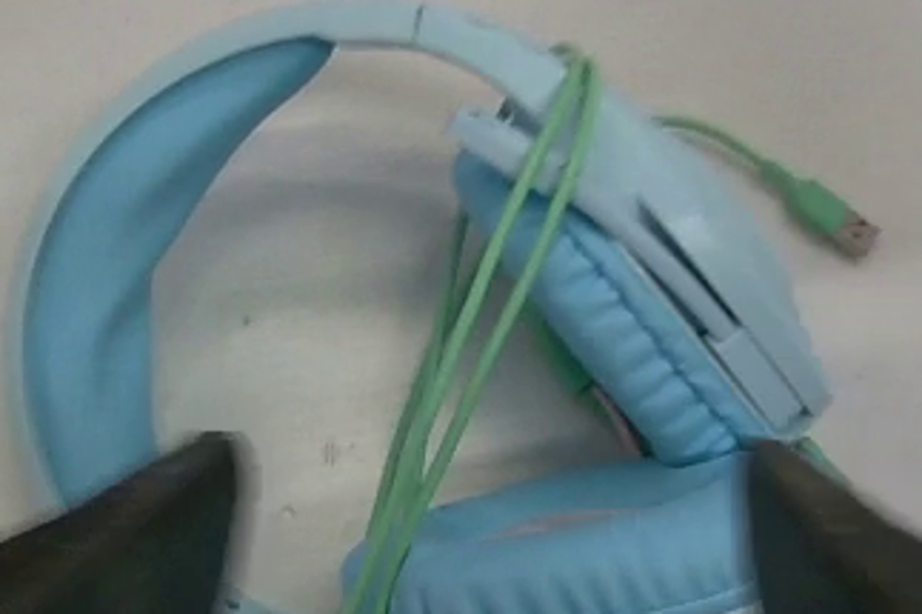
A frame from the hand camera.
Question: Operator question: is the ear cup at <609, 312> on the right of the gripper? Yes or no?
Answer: Yes

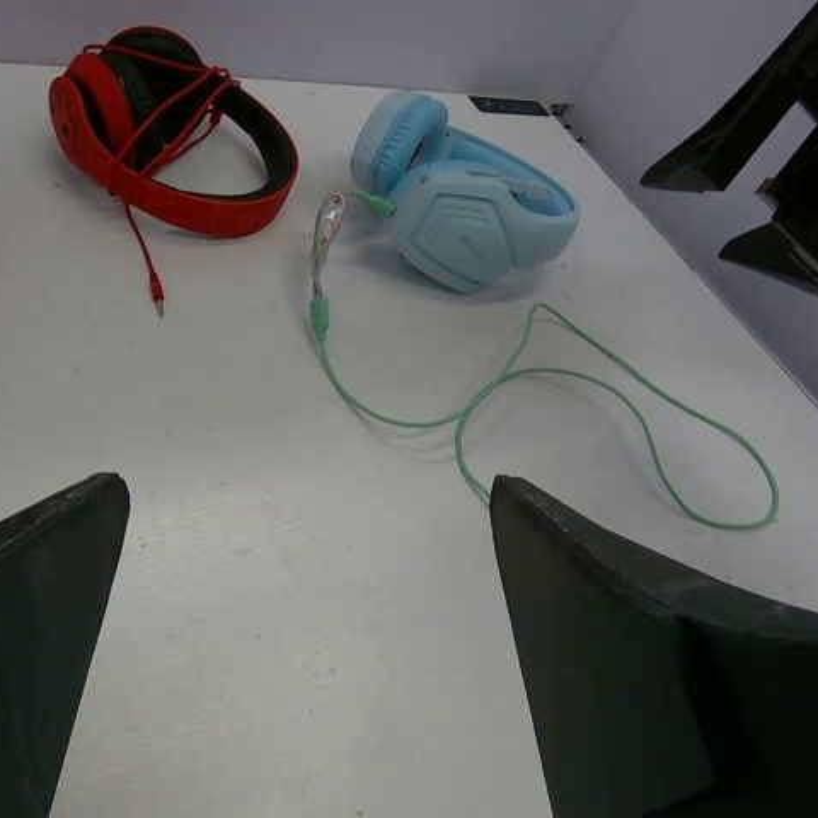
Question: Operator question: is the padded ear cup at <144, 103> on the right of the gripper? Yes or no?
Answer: No

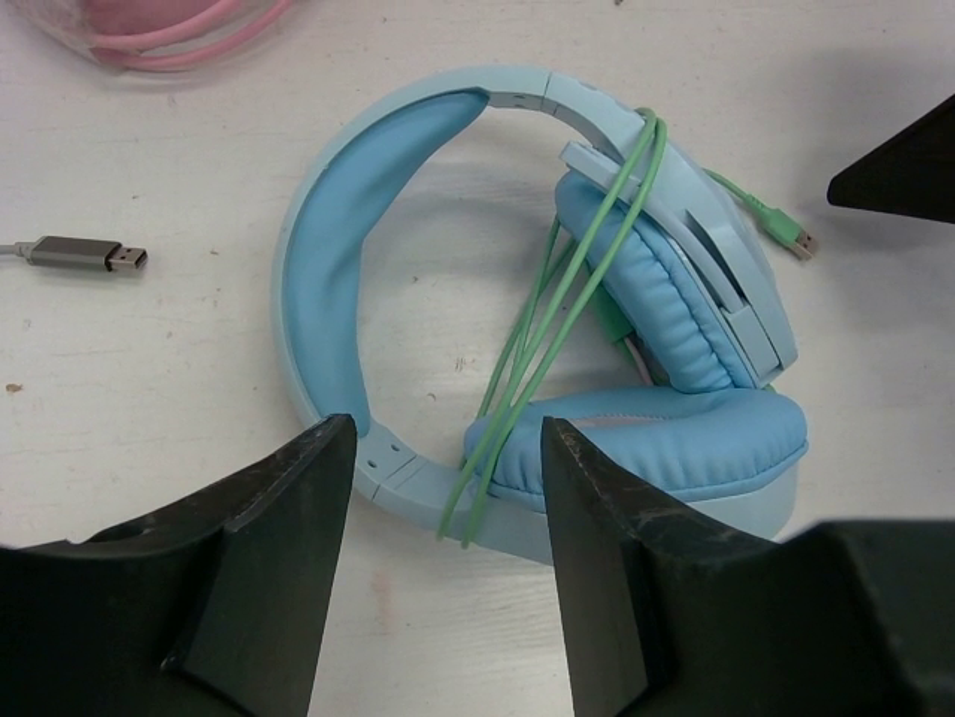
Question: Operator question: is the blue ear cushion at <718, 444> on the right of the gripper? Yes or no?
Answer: Yes

